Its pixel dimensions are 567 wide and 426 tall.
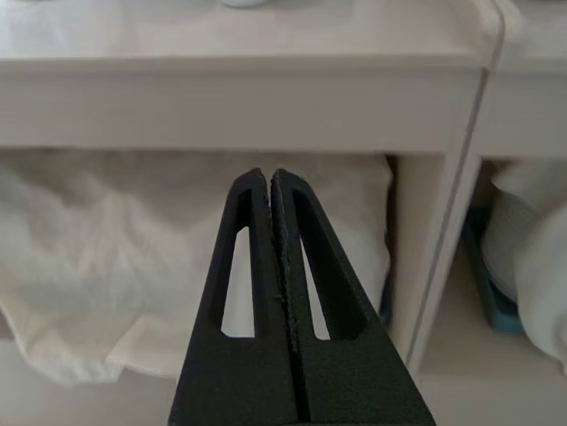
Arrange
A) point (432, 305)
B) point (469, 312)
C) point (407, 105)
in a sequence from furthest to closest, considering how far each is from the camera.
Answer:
point (469, 312), point (432, 305), point (407, 105)

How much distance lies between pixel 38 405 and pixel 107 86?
73.8 centimetres

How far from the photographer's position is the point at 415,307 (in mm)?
666

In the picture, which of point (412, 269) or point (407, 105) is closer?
point (407, 105)

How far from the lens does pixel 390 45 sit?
44.8 cm

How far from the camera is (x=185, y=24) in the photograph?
1.661 feet

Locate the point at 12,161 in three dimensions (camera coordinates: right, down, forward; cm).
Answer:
(-46.3, -8.8, 81.2)

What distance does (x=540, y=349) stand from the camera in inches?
31.49

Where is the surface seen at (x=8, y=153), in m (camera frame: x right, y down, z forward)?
(-0.474, -0.103, 0.818)

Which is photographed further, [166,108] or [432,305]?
[432,305]

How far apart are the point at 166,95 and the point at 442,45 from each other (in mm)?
251

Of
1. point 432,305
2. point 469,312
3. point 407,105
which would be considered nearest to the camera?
point 407,105

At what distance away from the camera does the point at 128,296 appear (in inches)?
31.39

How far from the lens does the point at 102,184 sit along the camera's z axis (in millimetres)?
762

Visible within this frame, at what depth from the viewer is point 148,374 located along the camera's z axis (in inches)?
32.02

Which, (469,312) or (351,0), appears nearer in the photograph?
(351,0)

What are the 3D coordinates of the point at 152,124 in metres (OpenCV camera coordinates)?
(-0.134, -0.090, 0.500)

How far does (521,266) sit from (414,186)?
0.696 feet

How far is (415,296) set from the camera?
2.145ft

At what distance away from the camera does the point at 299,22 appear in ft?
1.637

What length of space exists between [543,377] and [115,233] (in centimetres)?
66.6

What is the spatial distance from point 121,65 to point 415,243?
0.404 meters

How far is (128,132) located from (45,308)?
444 mm
